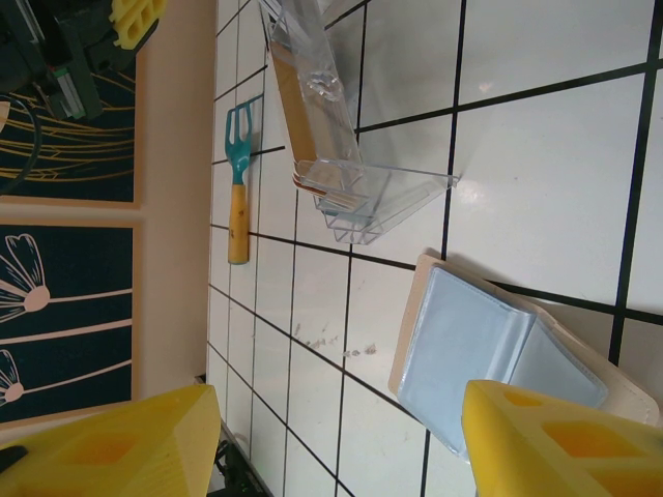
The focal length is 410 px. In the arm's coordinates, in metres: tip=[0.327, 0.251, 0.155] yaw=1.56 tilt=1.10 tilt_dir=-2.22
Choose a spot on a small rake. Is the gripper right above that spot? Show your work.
Small rake: pixel (238, 197)
Spot straight below the gripper: (630, 347)
Offset right in the image ≈ -0.407 m
Offset up in the image ≈ 0.147 m
Image right, in the arm's axes = (cos(yaw), sin(yaw)) = (cos(1.56), sin(1.56)) = (0.011, 1.000)
Image up, in the arm's axes = (-sin(yaw), cos(yaw)) = (-1.000, 0.011)
Move = offset right * image right + offset up * image up = -0.407 * (0.011, 1.000) + 0.147 * (-1.000, 0.011) = (-0.151, -0.405) m
Goal = tip + move = (0.327, 0.251) + (-0.151, -0.405) = (0.176, -0.154) m
Distance to move = sqrt((-0.151)^2 + (-0.405)^2) = 0.432 m
Lined up (within 0.02 m)? 0.432 >= 0.02, so no
